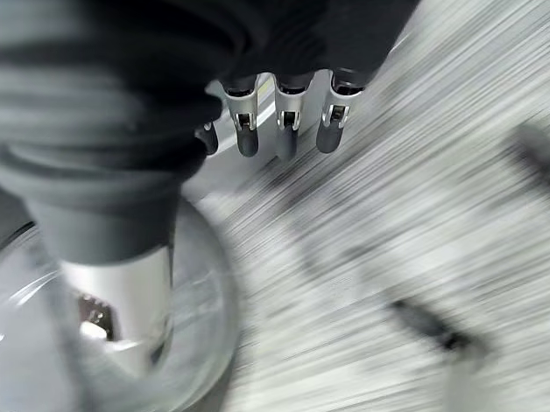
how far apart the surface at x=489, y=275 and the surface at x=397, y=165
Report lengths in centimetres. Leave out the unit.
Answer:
25.7
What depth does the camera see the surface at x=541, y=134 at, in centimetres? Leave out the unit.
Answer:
48.2
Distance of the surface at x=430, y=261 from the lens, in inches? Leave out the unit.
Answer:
21.8
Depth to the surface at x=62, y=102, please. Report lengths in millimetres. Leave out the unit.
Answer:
42
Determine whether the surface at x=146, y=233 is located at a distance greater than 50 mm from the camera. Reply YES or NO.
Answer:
YES
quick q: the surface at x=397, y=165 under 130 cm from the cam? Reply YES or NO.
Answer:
YES
